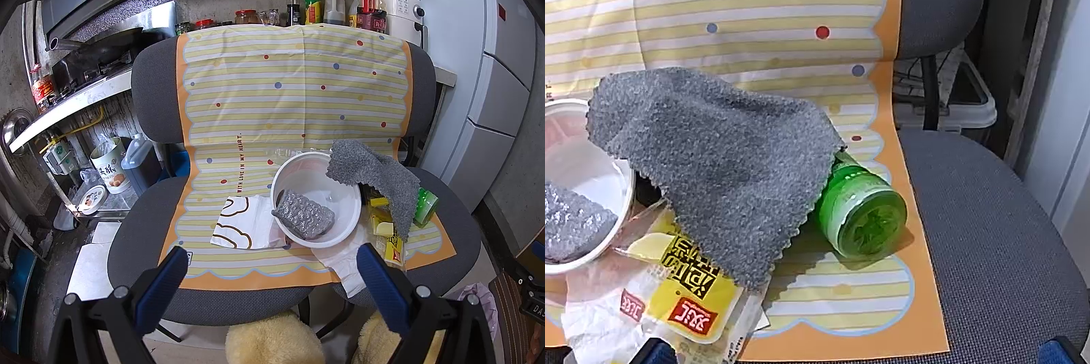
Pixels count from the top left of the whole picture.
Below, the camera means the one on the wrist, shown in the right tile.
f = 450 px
> Where along the depth axis is the green bottle at pixel (863, 214), counting from the camera? (in cm)
34.3
> What distance is the yellow snack wrapper at pixel (690, 298) from the camera at? (in cm)
29.4
> Before I pick it up, is the green bottle at pixel (863, 214) wider than 3 cm?
yep
